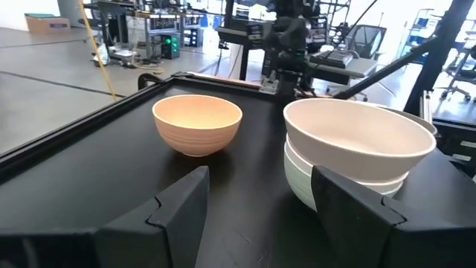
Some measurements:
<question>Would the top bowl near <351, 137> be on the right or left hand side of a person facing the camera head-on?</question>
<answer>Left.</answer>
<question>If someone accidentally deleted half the image and the part of the top bowl near <351, 137> survived, which half went, right or left?</question>
<answer>Left.</answer>
